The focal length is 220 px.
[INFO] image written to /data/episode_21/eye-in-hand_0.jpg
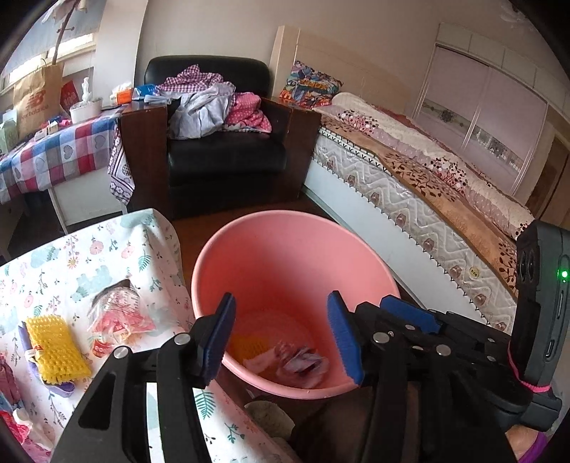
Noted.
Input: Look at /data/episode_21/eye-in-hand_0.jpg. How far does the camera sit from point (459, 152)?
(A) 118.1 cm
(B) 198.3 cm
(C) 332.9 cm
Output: B
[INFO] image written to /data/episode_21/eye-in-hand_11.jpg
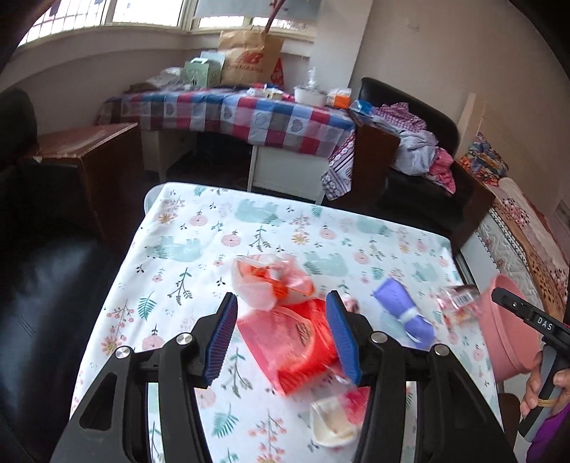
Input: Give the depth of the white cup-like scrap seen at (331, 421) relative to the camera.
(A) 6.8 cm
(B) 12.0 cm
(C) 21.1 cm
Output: B
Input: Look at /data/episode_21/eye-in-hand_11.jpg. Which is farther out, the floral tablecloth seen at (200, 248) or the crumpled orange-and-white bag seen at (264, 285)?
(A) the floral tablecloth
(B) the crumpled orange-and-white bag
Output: A
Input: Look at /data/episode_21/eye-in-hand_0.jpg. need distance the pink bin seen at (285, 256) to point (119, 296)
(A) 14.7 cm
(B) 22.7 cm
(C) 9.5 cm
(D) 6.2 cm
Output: B
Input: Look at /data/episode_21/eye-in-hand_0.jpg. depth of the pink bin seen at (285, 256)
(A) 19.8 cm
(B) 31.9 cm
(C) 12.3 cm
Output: B
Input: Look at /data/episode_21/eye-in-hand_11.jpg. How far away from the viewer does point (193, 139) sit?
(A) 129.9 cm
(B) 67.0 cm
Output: A
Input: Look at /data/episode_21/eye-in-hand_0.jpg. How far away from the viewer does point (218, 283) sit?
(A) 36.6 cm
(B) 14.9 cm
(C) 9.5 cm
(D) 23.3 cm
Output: D
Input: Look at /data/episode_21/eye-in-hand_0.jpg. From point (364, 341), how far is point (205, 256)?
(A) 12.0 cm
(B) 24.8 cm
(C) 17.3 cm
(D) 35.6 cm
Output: C
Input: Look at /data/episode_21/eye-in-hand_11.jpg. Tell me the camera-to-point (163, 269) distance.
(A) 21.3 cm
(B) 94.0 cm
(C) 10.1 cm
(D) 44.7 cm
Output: A
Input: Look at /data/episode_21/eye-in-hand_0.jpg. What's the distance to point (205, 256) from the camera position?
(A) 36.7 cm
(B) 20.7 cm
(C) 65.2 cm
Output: B
